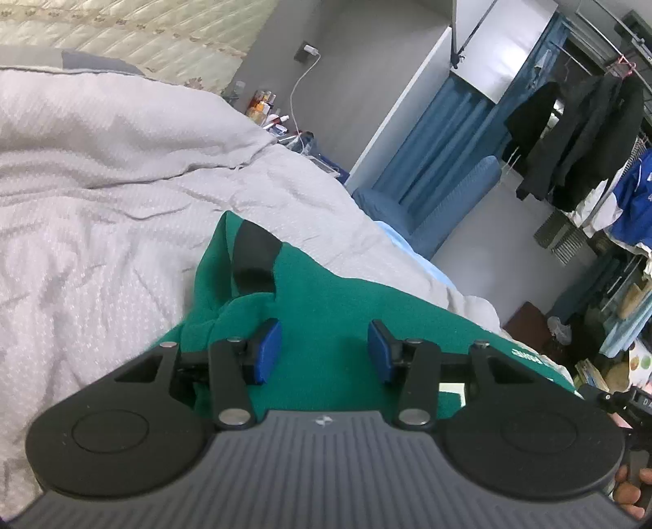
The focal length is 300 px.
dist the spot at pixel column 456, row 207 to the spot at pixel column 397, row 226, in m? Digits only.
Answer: 0.31
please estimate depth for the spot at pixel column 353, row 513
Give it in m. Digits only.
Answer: 0.04
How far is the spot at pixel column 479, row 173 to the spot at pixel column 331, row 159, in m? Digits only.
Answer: 0.69
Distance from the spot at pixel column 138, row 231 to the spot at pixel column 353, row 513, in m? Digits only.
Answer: 0.30
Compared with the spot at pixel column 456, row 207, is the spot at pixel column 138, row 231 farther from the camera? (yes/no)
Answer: no
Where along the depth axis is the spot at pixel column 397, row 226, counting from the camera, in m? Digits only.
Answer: 1.49
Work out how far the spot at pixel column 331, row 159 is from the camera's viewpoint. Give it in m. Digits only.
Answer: 1.34
